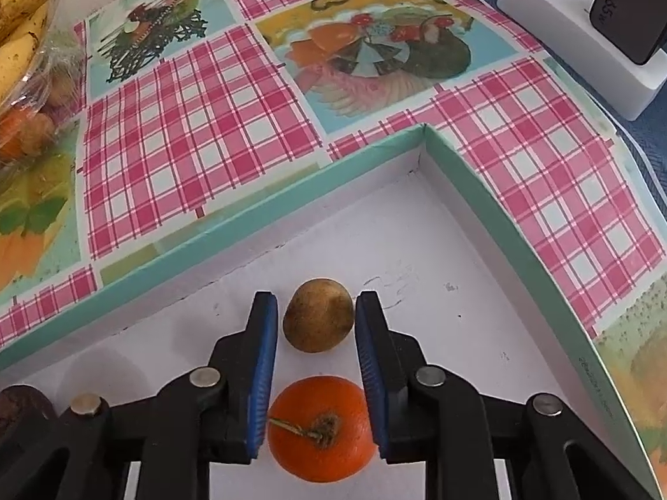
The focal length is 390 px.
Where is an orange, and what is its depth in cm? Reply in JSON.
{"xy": [321, 428], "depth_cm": 9.7}
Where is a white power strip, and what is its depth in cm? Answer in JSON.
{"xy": [588, 34], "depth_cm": 15.5}
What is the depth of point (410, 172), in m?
0.156
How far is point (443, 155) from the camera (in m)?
0.134
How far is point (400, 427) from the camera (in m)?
0.065
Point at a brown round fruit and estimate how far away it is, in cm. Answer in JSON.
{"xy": [318, 323], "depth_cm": 12.1}
